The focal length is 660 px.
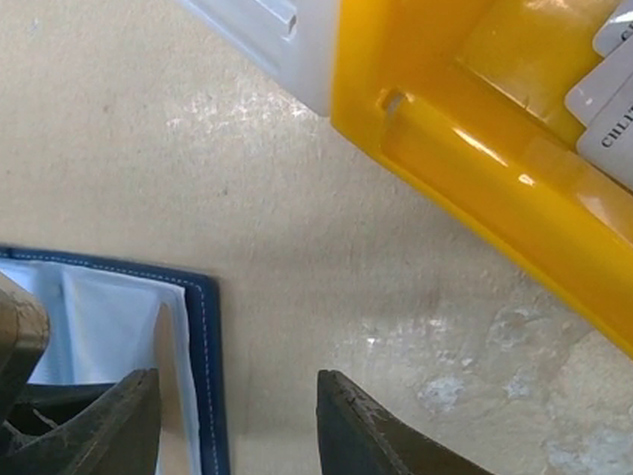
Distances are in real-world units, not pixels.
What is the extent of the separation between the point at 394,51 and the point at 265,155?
0.282 feet

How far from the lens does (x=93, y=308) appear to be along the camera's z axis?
0.251 meters

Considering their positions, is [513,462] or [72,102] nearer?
[513,462]

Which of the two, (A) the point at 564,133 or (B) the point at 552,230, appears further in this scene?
(A) the point at 564,133

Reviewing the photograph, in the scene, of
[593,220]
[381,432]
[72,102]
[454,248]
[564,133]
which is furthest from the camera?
[72,102]

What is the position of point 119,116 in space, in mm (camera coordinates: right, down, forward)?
(-71, -43, 231)

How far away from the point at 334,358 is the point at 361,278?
0.099 ft

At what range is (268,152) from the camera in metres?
0.211

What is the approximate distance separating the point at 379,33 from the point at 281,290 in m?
0.114

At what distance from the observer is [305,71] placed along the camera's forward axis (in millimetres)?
153

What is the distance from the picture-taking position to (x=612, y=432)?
0.188 m

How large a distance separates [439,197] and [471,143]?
0.020 meters

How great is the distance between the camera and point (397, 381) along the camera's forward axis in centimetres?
21.1

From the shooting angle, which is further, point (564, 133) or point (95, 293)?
point (95, 293)

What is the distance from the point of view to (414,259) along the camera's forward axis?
7.86 inches

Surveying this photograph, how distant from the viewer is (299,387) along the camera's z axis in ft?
0.742

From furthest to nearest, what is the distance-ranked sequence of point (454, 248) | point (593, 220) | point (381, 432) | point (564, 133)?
point (454, 248)
point (564, 133)
point (593, 220)
point (381, 432)

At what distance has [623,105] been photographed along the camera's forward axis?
162mm

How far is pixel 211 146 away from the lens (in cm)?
21.9

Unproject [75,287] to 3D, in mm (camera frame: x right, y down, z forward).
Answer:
(-97, 20, 253)

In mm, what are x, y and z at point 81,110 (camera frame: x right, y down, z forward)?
(-87, -47, 238)

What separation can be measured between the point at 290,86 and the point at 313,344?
0.094 metres
